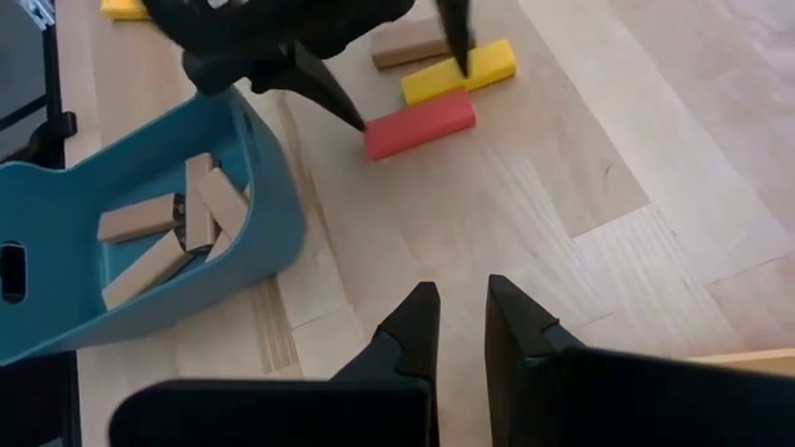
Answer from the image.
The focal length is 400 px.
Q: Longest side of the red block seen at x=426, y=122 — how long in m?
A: about 0.074 m
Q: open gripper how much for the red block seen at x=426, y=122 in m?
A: about 0.025 m
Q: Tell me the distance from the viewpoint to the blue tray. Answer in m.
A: about 0.304 m
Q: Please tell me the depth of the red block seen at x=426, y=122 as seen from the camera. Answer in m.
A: about 0.265 m
